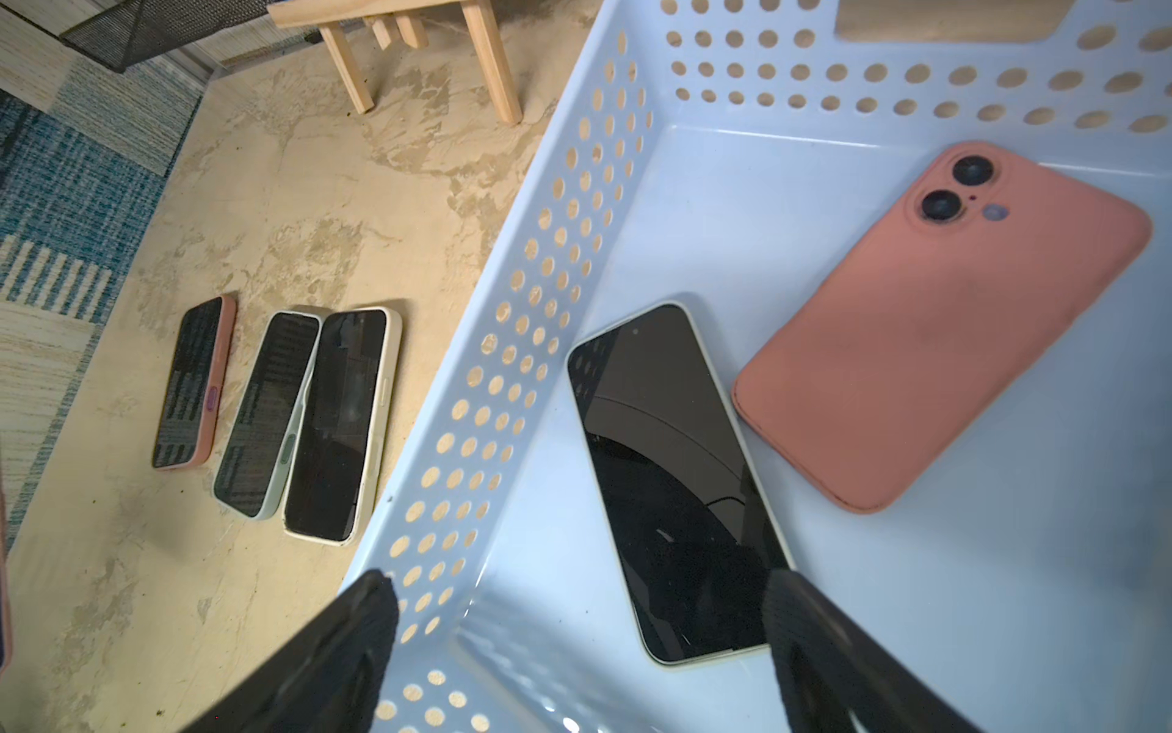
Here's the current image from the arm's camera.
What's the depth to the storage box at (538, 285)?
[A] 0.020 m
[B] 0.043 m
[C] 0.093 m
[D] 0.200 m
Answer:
D
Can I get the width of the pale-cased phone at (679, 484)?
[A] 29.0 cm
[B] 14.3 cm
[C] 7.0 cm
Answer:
C
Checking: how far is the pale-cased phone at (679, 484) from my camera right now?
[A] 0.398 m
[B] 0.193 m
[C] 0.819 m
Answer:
B
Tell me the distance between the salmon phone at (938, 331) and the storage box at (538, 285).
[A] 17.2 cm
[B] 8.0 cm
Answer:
A
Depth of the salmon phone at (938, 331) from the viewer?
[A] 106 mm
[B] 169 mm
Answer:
B
